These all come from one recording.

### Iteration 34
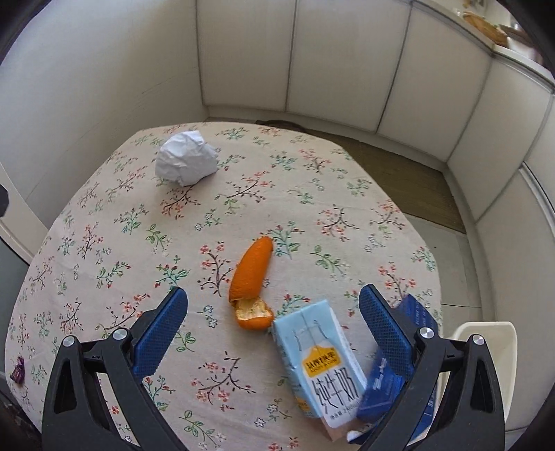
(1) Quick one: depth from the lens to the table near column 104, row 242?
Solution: I'd say 22 cm.

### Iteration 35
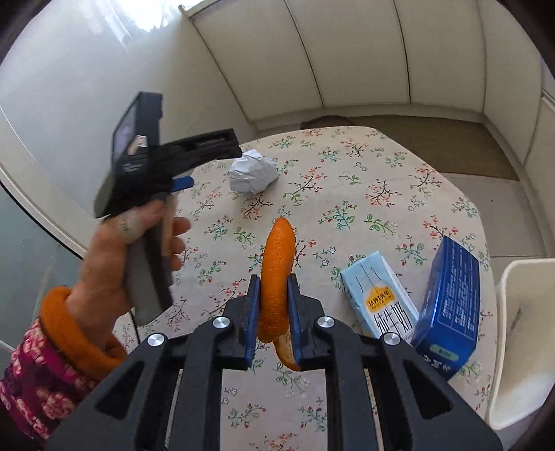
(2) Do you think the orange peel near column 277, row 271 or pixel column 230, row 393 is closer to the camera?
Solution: The orange peel near column 277, row 271 sits closer.
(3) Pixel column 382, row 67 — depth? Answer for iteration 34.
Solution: Pixel column 382, row 67 sits about 54 cm away.
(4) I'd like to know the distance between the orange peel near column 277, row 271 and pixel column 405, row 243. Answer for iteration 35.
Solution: It's about 20 cm.

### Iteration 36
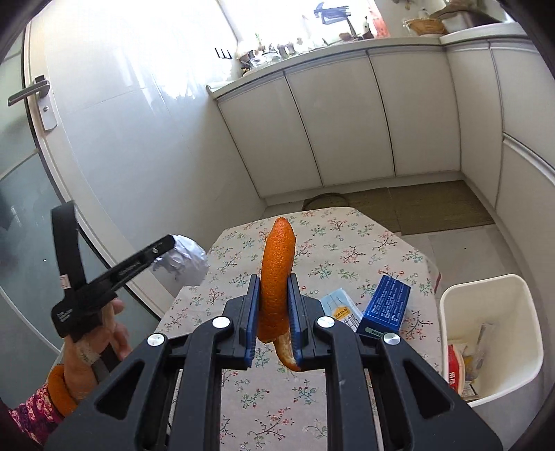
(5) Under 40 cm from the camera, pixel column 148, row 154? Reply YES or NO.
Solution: NO
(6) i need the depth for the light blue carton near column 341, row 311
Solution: It's 31 cm away.
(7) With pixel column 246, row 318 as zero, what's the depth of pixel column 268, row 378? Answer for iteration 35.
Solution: Around 12 cm deeper.
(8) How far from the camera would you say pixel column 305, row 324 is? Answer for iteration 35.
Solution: Looks like 8 cm.
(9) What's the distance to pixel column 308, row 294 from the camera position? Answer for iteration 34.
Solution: Estimated at 20 cm.
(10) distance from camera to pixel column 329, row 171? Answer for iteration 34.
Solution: It's 31 cm away.
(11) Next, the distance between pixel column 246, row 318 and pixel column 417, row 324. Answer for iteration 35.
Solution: About 16 cm, straight-line.
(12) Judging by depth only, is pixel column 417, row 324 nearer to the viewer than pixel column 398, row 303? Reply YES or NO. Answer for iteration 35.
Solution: YES
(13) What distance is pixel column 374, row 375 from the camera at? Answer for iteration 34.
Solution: Around 13 cm.
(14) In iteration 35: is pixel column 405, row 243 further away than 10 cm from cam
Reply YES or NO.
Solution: YES
